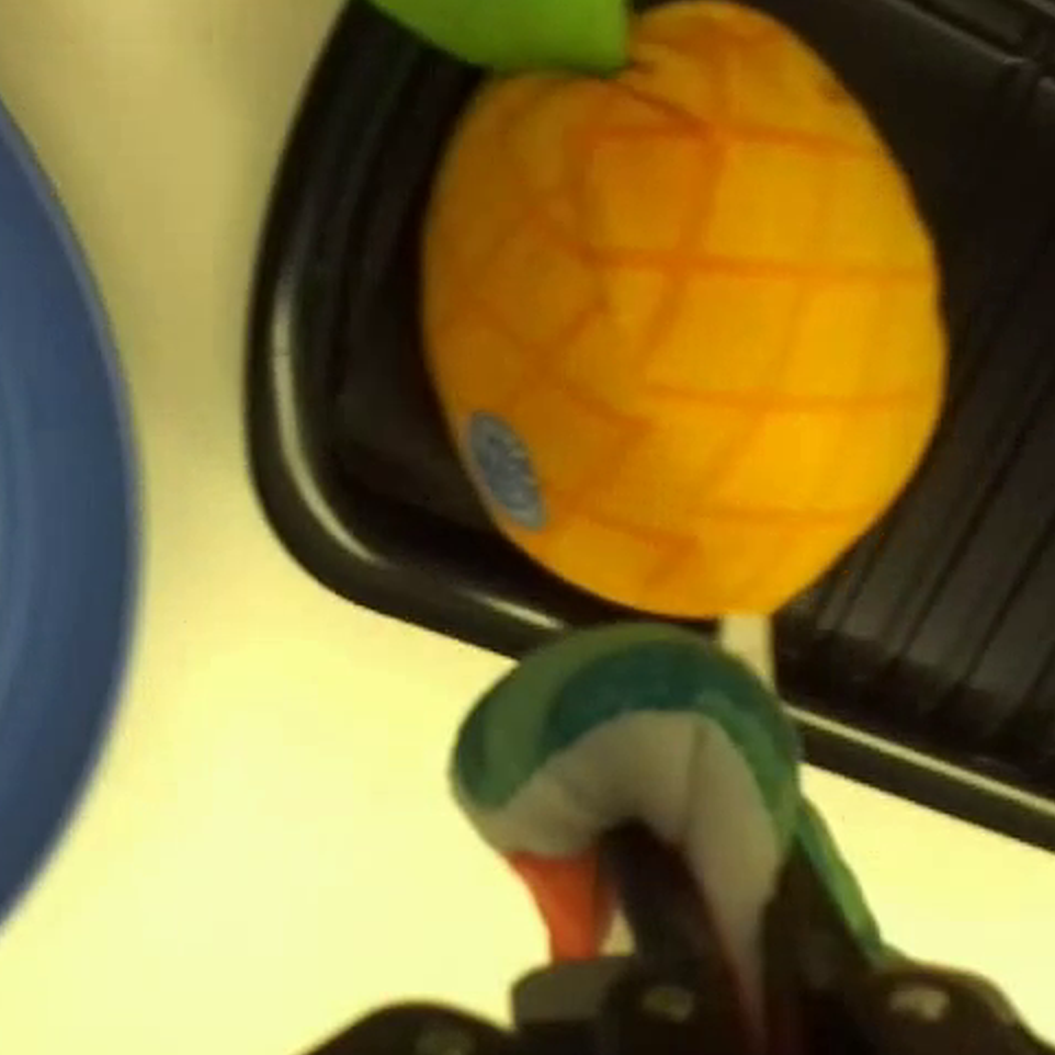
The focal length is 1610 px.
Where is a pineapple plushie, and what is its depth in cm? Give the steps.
Position in the image: (685, 308)
Opposite edges: (425, 303), (913, 204)
Size in pixels = sqrt((913 - 425)^2 + (303 - 204)^2) = 498 px
Actual size ≈ 7.8 cm
Distance from the camera = focal length * actual size / size in pixels = 1610 * 7.8 / 498 = 25.2 cm
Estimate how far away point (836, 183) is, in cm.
23.8
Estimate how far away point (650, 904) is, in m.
0.148
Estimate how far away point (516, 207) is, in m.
0.249
